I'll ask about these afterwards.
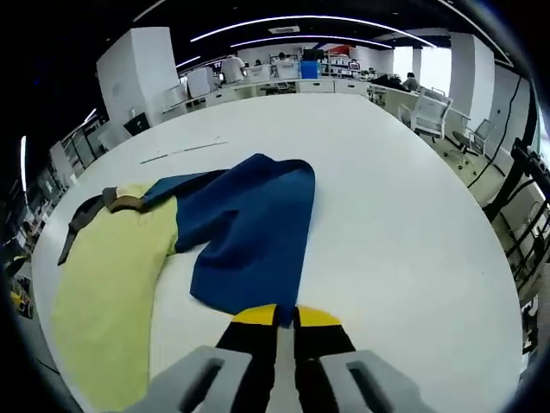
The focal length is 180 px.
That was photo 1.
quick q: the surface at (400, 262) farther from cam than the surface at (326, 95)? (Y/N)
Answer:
N
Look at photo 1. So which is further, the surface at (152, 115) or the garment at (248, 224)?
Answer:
surface at (152, 115)
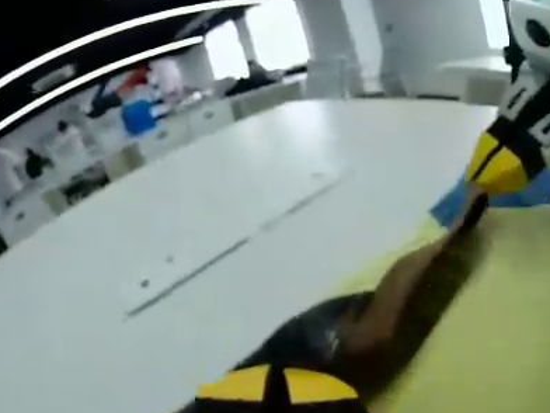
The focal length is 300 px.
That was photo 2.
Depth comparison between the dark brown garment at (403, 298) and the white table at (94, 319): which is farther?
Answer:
white table
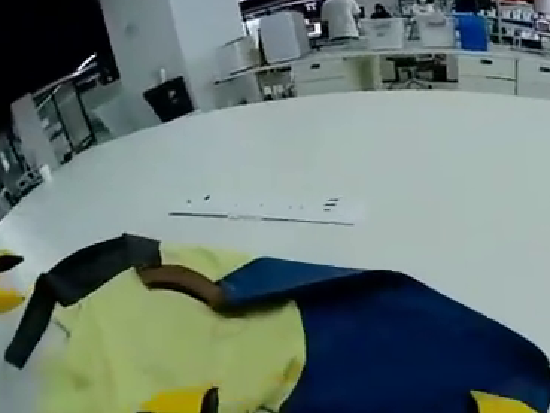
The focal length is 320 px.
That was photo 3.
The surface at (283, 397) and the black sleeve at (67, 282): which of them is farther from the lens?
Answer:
black sleeve at (67, 282)
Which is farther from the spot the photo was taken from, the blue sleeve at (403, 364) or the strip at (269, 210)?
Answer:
strip
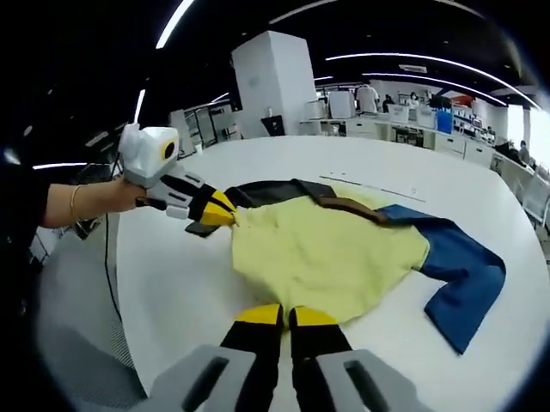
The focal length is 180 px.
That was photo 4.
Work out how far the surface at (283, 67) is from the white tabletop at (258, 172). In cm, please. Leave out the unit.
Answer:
268.8
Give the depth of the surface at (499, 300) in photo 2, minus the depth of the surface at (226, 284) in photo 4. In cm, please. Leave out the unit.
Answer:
-10.6
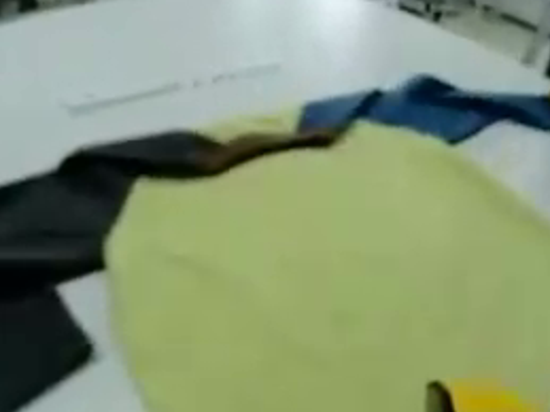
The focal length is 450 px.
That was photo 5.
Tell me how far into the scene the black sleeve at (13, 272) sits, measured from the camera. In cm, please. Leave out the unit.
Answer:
26.6
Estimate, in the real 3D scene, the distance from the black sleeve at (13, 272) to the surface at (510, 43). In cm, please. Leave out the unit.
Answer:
422.6
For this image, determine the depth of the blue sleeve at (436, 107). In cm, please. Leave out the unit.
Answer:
50.6
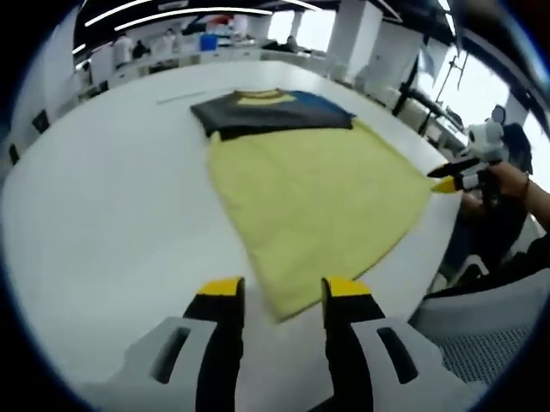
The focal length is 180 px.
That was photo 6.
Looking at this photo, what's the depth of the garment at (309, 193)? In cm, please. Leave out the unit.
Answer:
19.6
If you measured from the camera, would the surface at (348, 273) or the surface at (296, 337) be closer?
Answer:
surface at (296, 337)
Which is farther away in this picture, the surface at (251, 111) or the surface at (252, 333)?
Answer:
surface at (251, 111)
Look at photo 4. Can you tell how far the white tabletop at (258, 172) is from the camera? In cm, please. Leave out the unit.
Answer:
61.9
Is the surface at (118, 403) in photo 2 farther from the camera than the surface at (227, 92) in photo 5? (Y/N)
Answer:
N
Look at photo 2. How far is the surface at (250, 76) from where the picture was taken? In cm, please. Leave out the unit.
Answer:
254.7
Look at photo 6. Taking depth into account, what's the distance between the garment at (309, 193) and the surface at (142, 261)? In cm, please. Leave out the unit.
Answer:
17.9
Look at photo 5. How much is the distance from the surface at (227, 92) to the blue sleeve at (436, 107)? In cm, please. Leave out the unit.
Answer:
25.0
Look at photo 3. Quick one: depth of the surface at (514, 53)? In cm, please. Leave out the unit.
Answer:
151.2
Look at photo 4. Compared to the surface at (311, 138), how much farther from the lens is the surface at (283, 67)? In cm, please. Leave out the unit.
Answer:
105.1
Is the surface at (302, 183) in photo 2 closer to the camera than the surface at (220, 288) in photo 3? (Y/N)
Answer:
N
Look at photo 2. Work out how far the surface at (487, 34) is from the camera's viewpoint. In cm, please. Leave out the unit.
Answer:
277.9
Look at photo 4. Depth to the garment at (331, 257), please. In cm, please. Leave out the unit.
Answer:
24.1
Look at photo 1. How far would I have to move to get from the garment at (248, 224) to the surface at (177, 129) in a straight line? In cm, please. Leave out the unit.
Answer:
64.9
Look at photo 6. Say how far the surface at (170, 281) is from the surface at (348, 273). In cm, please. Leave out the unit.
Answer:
14.7
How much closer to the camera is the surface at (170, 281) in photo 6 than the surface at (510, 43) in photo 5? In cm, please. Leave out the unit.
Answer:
335.7
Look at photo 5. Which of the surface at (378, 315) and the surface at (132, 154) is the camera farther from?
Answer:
surface at (132, 154)
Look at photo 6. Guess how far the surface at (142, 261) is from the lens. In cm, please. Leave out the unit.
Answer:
11.6
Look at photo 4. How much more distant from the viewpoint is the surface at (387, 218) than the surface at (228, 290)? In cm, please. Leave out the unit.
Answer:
4.0
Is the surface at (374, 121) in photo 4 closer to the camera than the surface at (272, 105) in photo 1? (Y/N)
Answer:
N
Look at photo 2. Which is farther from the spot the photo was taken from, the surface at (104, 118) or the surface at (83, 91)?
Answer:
surface at (83, 91)
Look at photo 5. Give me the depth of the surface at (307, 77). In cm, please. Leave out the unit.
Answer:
57.3
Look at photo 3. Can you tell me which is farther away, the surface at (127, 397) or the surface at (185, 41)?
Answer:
surface at (185, 41)
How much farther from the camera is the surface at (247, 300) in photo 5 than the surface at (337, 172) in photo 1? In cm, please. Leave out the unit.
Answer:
4.8
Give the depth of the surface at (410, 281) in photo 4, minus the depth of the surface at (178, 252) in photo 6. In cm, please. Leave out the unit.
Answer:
5.3
